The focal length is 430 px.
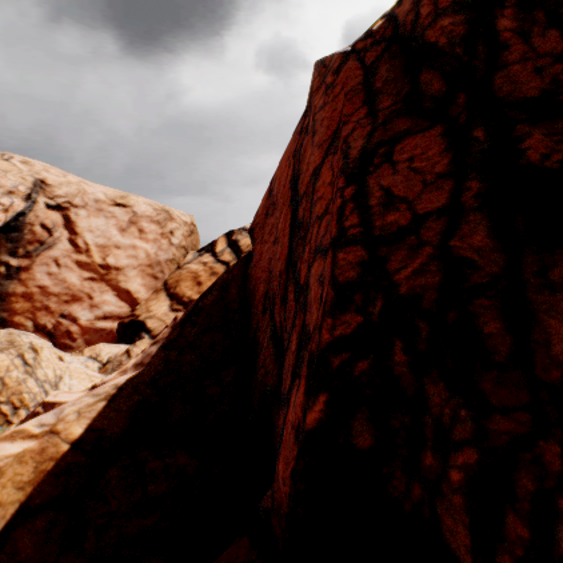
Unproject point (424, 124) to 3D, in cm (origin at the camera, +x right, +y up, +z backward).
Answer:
(220, 242, -630)

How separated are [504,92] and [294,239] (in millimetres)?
4800

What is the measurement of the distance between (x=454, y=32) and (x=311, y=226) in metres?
3.88

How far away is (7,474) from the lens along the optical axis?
9661 millimetres

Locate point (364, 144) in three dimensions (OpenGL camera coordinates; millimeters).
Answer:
(1369, 2267, -6795)

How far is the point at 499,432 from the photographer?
165 inches

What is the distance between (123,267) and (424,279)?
124 ft

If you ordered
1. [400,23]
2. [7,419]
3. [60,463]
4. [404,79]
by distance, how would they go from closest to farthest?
1. [404,79]
2. [400,23]
3. [60,463]
4. [7,419]

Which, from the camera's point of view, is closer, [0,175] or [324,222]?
[324,222]

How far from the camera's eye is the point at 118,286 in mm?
38640

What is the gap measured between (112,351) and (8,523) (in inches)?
955

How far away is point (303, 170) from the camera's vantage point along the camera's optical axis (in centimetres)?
939

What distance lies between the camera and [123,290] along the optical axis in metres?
38.8

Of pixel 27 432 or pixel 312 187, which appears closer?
pixel 312 187

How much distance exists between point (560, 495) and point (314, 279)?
4.14 m

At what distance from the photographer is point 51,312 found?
3597 centimetres

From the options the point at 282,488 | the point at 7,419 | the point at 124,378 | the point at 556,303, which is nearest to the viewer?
the point at 556,303

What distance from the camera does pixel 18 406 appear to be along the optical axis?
23552 millimetres

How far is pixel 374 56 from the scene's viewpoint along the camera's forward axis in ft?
26.2

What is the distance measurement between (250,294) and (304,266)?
515cm

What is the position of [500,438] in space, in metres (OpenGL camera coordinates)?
(2.06, -1.44, -4.18)

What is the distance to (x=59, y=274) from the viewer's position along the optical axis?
36719 mm

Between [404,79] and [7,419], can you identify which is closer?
[404,79]
